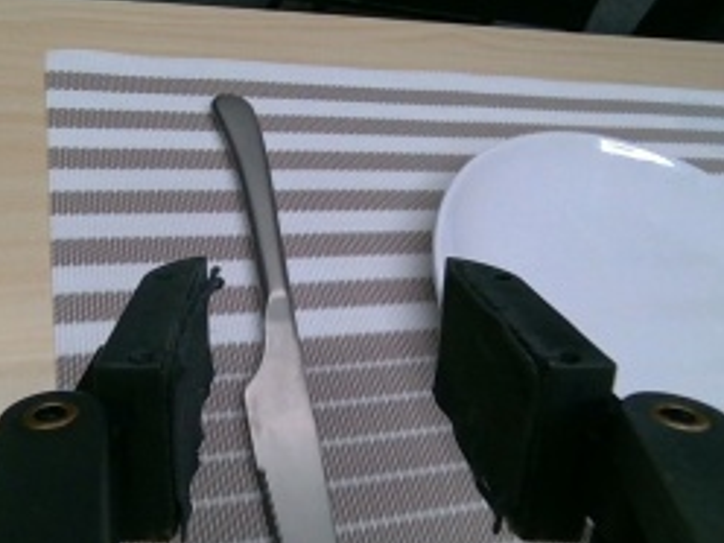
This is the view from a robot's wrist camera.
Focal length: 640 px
How long would a straight line from point [550, 360] to the plate seen at [664, 281] be? [cm] Round it. Just the number.
23

How far away from the viewer does the plate seen at [664, 281] sit? [cm] Round it. Just the number.
28

If I'm looking through this camera, how far away is the mat seen at [138, 150]? [cm] Round it. Just the number.
24

What distance is the knife seen at [270, 267] from the camera at? [cm] Round it. Just the number.
22

Please tell me the depth of point [360, 538] as seen from the camera. [cm] Round it. Just the number.
18

Range to point [684, 24]? [cm] Round it. Just the number.
146

How far off is point [471, 191] from whoever took this picture? [cm] Round it. Just the number.
26

How far does the knife seen at [270, 267] sit from point [360, 538]? [cm] Round it. Just the number.
9

